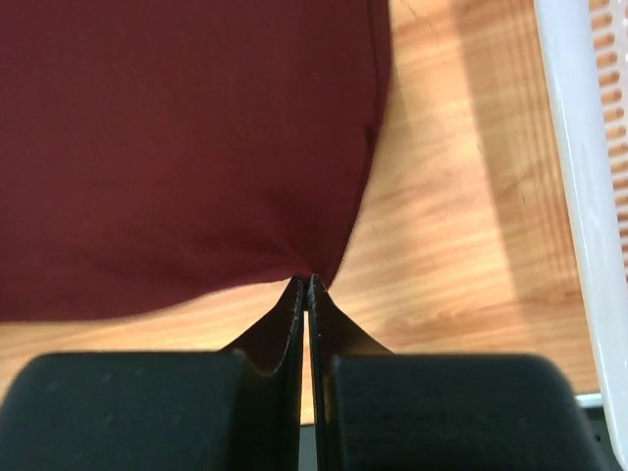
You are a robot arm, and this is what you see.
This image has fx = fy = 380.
[request] Do you think the spot at pixel (515, 322) or the spot at pixel (352, 350) is closer to the camera?
A) the spot at pixel (515, 322)
B) the spot at pixel (352, 350)
[reply] B
[request] Camera distance of the spot at pixel (205, 21)?
A) 85.1cm
B) 42.9cm
C) 168.8cm
D) 21.6cm
[reply] D
[request] Range to the spot at pixel (526, 31)?
A) 20.4cm
B) 12.1cm
[reply] A
